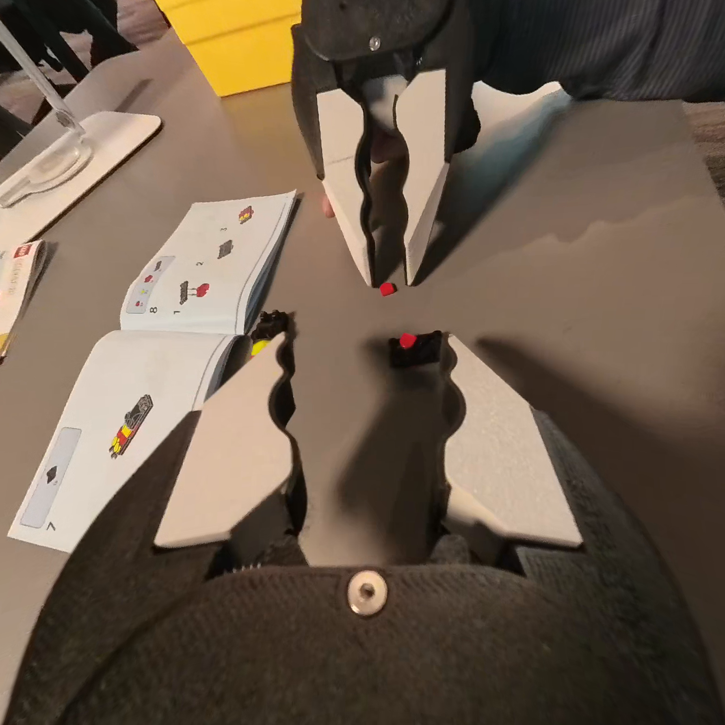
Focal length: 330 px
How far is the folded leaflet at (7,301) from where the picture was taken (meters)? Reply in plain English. Looks like 0.29 metres.
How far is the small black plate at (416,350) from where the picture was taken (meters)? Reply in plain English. Looks like 0.17 metres.
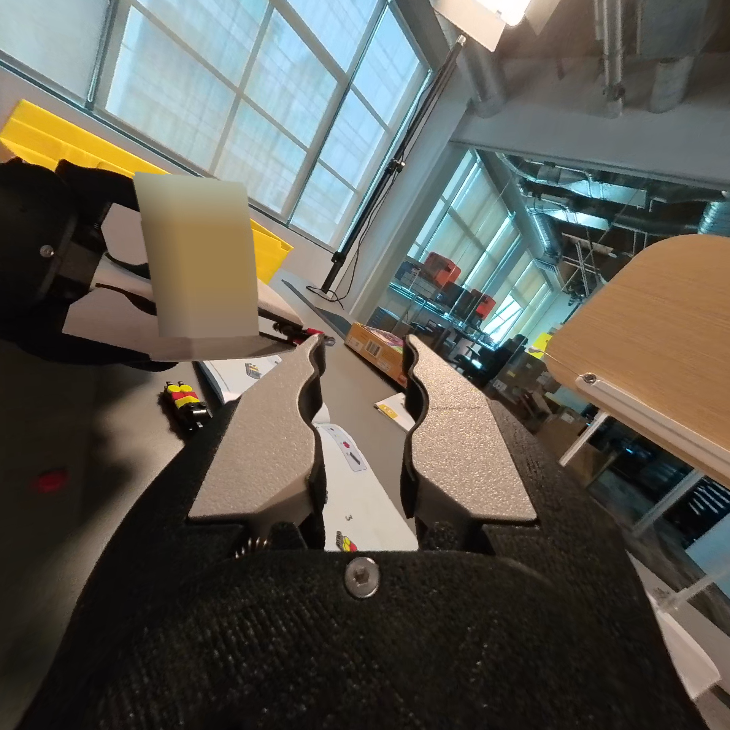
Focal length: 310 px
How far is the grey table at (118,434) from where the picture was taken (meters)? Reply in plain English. Looks like 0.17 metres.
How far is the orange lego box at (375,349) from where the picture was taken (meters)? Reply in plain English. Looks like 0.53 metres.
